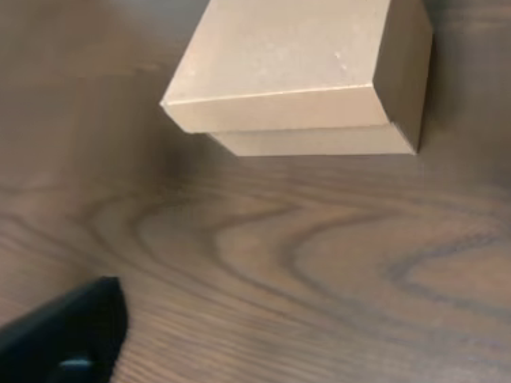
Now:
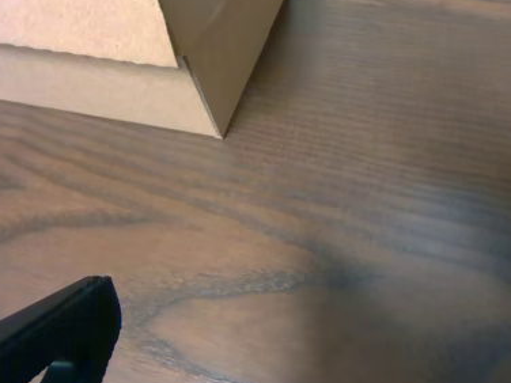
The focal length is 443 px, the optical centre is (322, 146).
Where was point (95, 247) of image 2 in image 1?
[357, 236]
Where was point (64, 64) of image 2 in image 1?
[314, 131]
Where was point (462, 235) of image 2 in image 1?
out of view
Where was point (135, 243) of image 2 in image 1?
[380, 230]
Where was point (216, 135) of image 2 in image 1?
[412, 152]
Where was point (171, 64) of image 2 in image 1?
[386, 122]
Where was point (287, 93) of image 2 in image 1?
[452, 112]
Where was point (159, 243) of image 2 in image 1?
[395, 228]
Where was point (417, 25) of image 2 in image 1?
out of view
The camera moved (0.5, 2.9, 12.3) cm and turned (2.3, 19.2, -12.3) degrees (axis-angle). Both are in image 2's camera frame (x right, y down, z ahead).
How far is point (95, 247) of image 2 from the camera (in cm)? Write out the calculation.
Match in image 1: (357, 236)
Lens distortion: small
Without the rotation = (357, 236) rotated by (-2.3, -19.2, 12.3) degrees = (183, 248)
Disparity in x = 183 − 95 = 88 px
Pixels from centre = 183 − 322 = -139 px
Depth = (focal length × move right − pixels from centre × move ahead) ÷ disparity = (443 × 0.5 − (-139) × 12.3) ÷ 88 = (221.5 − (-1709.7)) ÷ 88 = 1931.2 ÷ 88 = 21.9 cm
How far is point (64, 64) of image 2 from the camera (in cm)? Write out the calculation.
Match in image 1: (314, 131)
Lens distortion: small
Without the rotation = (314, 131) rotated by (-2.3, -19.2, 12.3) degrees = (162, 130)
Disparity in x = 162 − 64 = 98 px
Pixels from centre = 162 − 322 = -160 px
Depth = (focal length × move right − pixels from centre × move ahead) ÷ disparity = (443 × 0.5 − (-160) × 12.3) ÷ 98 = (221.5 − (-1968)) ÷ 98 = 2189.5 ÷ 98 = 22.3 cm
